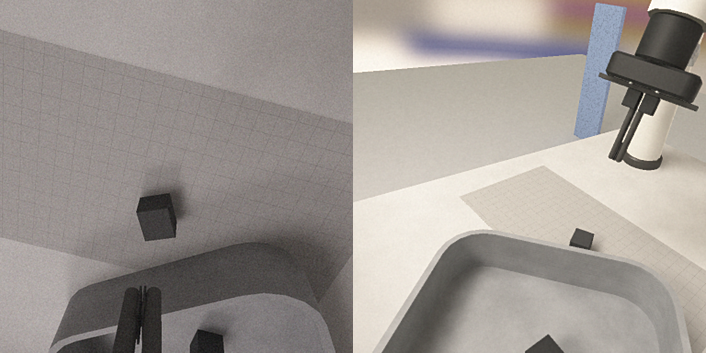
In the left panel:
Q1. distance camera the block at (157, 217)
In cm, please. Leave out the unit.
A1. 28.4

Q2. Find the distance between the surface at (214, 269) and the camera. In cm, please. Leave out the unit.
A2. 30.7

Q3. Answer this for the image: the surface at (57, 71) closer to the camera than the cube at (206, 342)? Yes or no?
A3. yes

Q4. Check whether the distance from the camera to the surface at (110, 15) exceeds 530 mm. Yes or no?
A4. no

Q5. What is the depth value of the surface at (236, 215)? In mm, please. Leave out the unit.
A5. 310

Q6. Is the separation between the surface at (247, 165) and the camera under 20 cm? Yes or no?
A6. no

